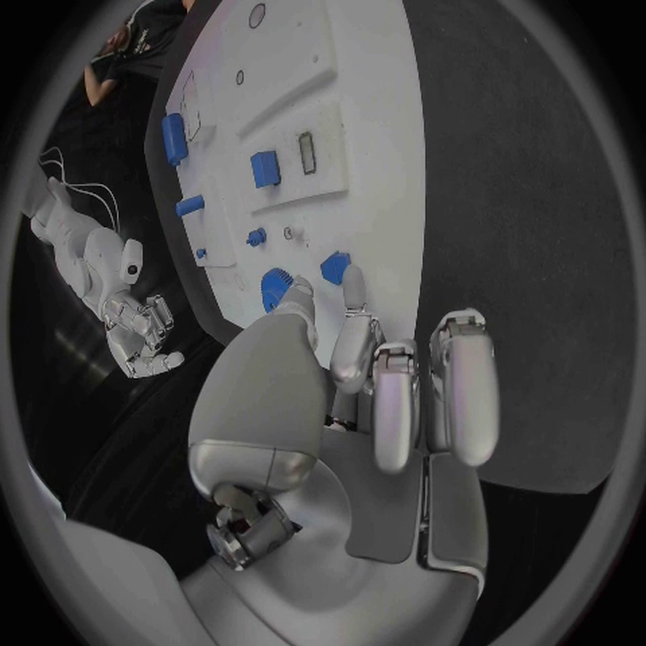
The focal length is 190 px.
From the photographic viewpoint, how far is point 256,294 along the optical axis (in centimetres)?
24.3

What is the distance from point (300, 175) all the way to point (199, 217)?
0.641 ft

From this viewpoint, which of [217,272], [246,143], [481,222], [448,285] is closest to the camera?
[481,222]

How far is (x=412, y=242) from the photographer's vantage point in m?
0.109

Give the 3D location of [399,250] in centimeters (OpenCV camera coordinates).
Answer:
(5.0, -4.1, 11.7)

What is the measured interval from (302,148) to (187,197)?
0.877 ft

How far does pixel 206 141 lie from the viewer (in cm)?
15.8

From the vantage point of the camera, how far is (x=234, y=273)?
24.9 cm

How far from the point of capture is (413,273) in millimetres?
118

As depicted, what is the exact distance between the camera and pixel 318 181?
115mm

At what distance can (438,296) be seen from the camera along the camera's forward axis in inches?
4.64

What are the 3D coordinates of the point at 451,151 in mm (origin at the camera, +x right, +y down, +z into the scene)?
(72, -80, 72)

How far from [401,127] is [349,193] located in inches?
2.00

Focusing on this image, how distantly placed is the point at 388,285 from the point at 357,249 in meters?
0.032

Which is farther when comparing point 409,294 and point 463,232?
point 409,294

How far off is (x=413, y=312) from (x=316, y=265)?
3.49 inches

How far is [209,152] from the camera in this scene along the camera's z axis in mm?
163

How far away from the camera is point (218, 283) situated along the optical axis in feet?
0.966

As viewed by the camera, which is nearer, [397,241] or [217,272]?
[397,241]

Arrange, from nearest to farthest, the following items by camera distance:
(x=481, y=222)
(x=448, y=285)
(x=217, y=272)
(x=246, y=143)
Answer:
(x=481, y=222), (x=448, y=285), (x=246, y=143), (x=217, y=272)

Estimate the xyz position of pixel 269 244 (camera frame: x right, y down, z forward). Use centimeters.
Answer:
(-5.9, -6.8, 18.3)

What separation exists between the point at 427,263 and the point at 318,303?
0.349 ft

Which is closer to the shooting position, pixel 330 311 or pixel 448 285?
pixel 448 285
